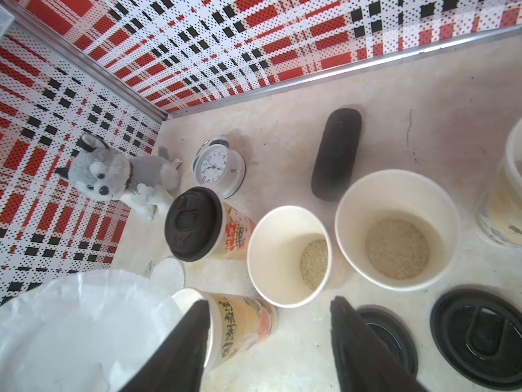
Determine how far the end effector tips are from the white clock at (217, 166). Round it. 43 centimeters.
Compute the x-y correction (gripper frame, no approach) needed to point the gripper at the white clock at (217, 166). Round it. Left: 12 centimeters, down: 9 centimeters.
